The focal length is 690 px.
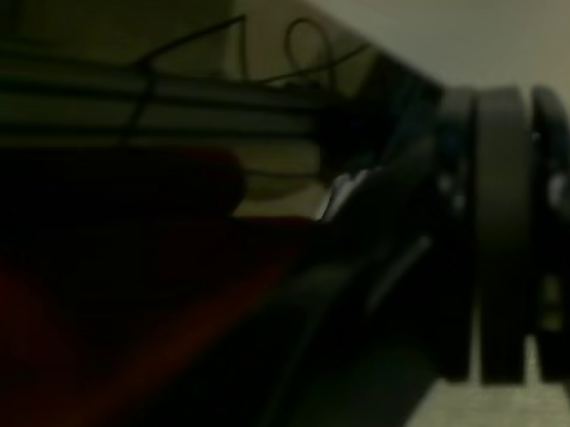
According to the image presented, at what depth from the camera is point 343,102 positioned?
2.998 ft

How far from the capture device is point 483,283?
3.72 inches

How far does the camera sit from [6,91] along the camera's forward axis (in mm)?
515

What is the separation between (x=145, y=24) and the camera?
4.415 ft

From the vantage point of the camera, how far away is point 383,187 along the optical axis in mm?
96

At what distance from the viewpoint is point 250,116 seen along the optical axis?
71.9cm

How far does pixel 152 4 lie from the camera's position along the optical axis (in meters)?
1.335

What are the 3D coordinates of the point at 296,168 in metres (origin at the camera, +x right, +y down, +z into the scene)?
(0.019, -0.057, 0.902)

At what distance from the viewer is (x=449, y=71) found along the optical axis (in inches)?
8.83

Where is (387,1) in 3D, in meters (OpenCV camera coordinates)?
(0.035, -0.073, 0.235)

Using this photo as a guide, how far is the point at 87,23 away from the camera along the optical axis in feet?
4.662

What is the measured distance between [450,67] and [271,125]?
1.774ft

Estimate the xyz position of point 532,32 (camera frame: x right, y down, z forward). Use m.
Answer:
(0.078, -0.059, 0.208)
